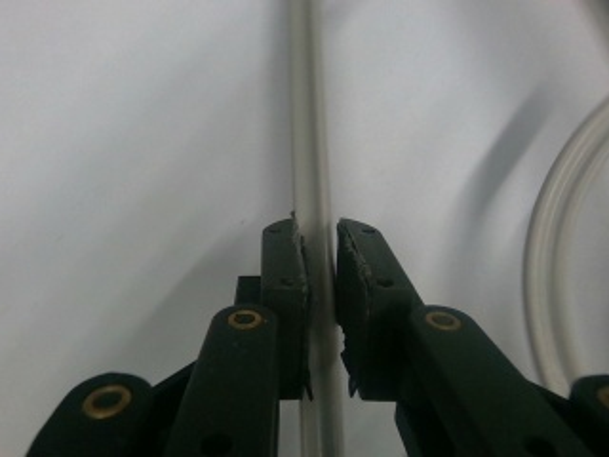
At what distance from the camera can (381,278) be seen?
0.260ft

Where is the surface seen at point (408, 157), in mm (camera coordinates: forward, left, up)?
(141, -35, 24)

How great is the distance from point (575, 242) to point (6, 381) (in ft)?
0.571

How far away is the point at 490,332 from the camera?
0.112 metres

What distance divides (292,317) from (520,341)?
0.066 m

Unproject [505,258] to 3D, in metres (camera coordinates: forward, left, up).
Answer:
(0.132, -0.062, -0.009)

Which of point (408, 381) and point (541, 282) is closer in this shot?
point (408, 381)

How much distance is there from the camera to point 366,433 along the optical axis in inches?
4.01

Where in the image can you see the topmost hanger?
(307, 143)

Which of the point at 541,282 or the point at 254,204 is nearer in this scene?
the point at 541,282

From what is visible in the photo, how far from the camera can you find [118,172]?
14.0 centimetres

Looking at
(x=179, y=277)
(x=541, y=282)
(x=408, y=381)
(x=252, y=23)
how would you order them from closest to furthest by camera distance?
(x=408, y=381) < (x=541, y=282) < (x=179, y=277) < (x=252, y=23)

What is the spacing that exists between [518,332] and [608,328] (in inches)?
1.51

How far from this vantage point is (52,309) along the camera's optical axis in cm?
12.9

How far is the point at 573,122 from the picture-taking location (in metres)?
0.141

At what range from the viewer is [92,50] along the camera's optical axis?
151 millimetres

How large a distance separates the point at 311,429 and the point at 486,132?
4.33 inches

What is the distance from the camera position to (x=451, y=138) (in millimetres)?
143
